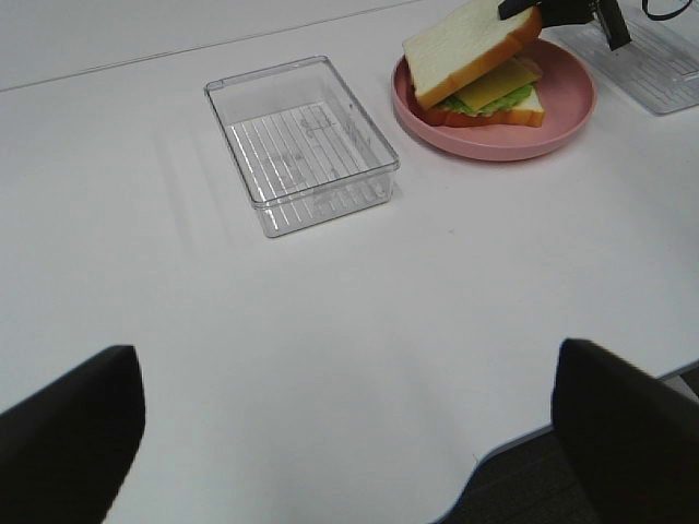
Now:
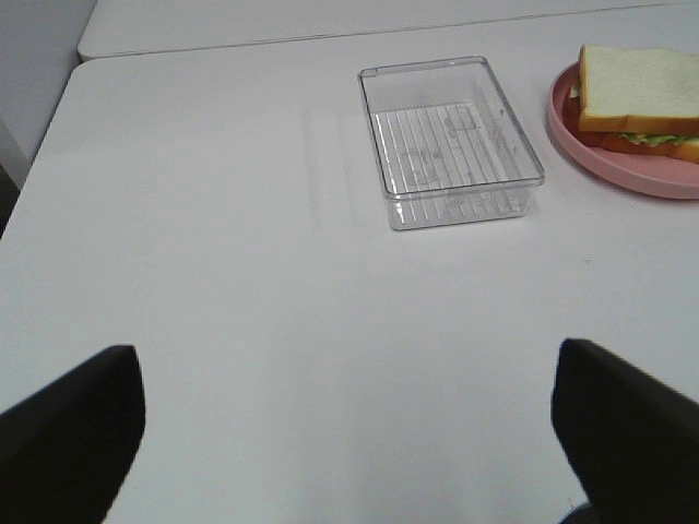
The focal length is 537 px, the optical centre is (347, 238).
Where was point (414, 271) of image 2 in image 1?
[296, 273]
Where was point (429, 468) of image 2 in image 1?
[344, 461]
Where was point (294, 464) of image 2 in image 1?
[208, 496]
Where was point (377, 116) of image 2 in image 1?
[232, 127]
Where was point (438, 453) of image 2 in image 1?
[349, 444]
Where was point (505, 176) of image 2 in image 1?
[365, 166]
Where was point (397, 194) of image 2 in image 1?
[265, 202]
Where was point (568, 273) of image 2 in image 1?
[437, 245]
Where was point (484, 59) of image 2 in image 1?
[325, 58]
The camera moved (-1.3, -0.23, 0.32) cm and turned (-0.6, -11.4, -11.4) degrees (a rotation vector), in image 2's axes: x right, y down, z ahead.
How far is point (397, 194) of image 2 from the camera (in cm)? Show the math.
Match in image 1: (265, 202)
Lens distortion: small
Corrected for the turn = (265, 202) rotated by (0.6, 11.4, 11.4) degrees = (381, 192)
Shift in x = 381 - 397 = -16 px
Pixels from centre = 381 - 347 = 34 px
Depth = (focal length × move right - pixels from centre × move ahead) / shift = (537 × (-1.3) - 34 × 0.32) / (-16) = (-698.1 - 10.88) / (-16) = -708.98 / (-16) = 44.3 cm
